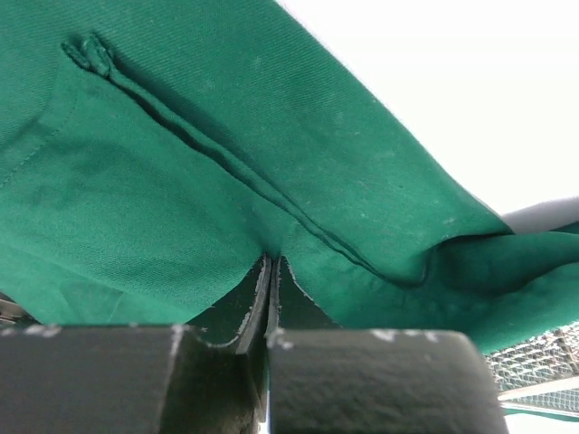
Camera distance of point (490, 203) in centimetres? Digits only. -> 18.0
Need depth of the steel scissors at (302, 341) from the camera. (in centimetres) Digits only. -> steel scissors not visible
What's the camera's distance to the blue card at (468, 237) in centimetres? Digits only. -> can't see any blue card
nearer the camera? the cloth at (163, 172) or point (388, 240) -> cloth at (163, 172)
